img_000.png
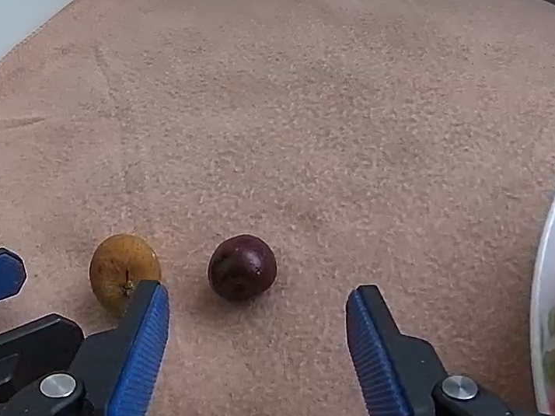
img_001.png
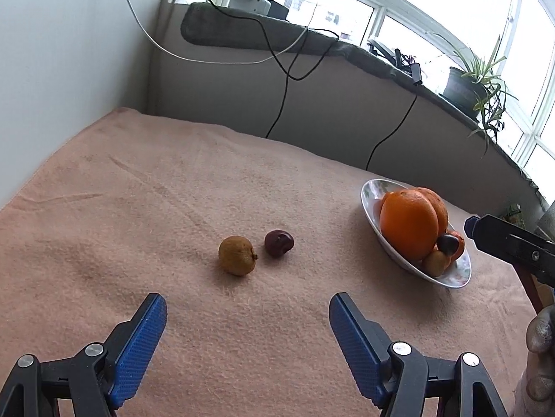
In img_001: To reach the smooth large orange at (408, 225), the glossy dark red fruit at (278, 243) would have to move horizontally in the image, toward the right.
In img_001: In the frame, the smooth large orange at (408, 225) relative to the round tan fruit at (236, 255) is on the right.
